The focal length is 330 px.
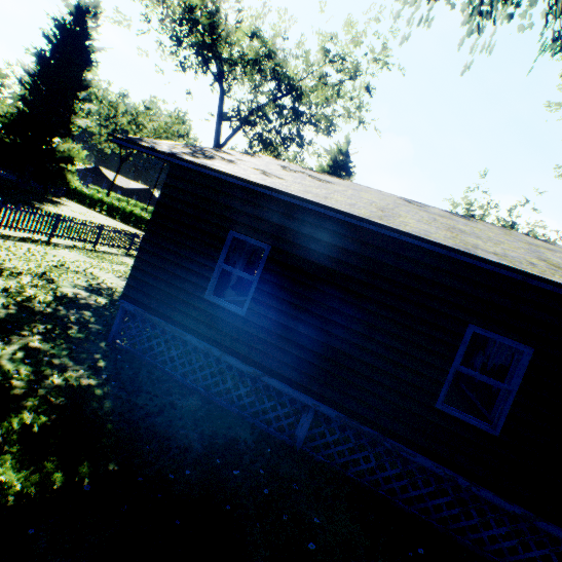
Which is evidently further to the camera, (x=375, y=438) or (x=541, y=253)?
(x=541, y=253)

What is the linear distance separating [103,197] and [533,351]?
147 feet

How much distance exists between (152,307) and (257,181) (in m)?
4.01

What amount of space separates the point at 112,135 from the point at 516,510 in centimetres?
986

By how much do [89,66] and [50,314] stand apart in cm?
3602

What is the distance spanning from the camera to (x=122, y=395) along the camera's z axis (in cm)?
621

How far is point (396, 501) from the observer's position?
6087 mm

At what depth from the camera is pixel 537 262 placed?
5396mm

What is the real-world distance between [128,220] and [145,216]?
2.58 m

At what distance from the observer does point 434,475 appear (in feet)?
19.5

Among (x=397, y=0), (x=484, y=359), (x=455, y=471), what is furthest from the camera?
(x=484, y=359)

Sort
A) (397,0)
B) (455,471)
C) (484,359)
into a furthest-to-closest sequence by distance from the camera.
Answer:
1. (484,359)
2. (397,0)
3. (455,471)

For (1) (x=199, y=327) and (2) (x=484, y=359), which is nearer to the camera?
(1) (x=199, y=327)

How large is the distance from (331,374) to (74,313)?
22.7 ft

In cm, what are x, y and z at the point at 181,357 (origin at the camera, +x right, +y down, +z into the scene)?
(-260, 198, 878)

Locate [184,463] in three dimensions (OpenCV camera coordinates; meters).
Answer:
(-1.45, 2.74, 5.13)

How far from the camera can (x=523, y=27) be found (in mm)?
9709

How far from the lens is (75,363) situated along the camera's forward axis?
6.62m

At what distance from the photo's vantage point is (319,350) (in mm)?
6526

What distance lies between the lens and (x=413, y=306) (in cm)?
603

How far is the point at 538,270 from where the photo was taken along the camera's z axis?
4692mm

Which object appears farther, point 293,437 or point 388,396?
point 293,437

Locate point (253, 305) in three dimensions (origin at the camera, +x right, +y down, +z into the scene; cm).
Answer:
(-58, 51, 697)
